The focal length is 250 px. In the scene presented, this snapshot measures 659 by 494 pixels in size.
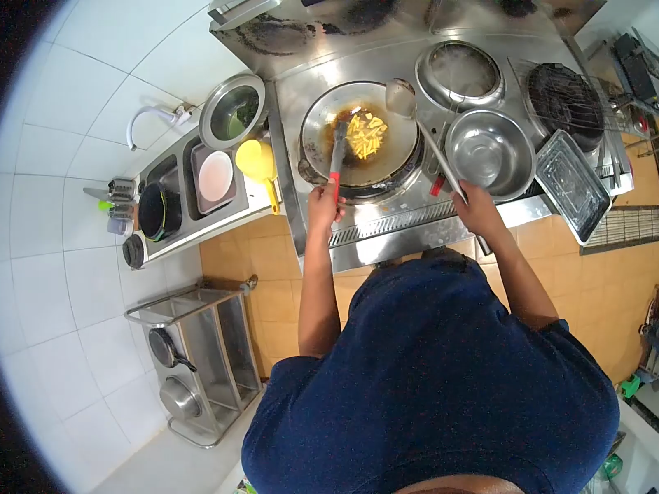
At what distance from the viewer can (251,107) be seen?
0.85 metres

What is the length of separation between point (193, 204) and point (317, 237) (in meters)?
0.83

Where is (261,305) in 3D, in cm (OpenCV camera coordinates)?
(-49.1, 40.7, 172.9)

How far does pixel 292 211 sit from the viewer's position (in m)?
0.81

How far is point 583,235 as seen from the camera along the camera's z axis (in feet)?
1.68

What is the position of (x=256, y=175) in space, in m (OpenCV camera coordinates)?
(-0.250, -0.235, 0.801)

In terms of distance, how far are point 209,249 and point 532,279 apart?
192.5 cm

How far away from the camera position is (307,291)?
49.5cm

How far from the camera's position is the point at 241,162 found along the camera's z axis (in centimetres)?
76.3

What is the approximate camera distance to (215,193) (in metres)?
1.00

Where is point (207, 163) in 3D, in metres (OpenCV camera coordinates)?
(-0.561, -0.364, 1.002)

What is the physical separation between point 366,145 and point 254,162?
1.180 feet

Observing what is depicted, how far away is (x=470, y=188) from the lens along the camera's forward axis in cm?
42.7

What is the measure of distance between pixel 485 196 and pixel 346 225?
1.482 feet

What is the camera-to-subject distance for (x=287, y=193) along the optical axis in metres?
0.80

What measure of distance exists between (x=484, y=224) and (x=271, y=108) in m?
0.76

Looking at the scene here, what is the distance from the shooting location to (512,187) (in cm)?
60.5

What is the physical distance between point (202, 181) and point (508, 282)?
117.4 centimetres
